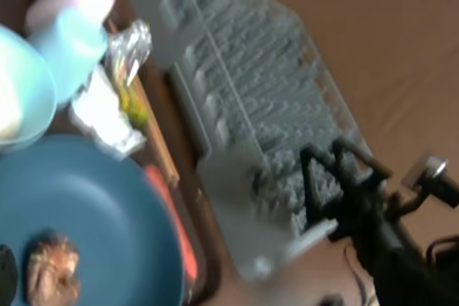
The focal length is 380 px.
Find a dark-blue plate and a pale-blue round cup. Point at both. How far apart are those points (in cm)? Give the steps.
Dark-blue plate: pixel (57, 188), depth ~ 35.1 cm
Pale-blue round cup: pixel (70, 42), depth ~ 34.3 cm
Gap in the image plane ~ 13.4 cm
Depth gap = 35.1 - 34.3 = 0.8 cm
Total distance = sqrt(gap in the image plane**2 + depth gap**2) = sqrt(13.4**2 + 0.8**2) = 13.4 cm
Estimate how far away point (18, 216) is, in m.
0.316
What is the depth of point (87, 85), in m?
0.417
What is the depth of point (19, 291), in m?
0.292
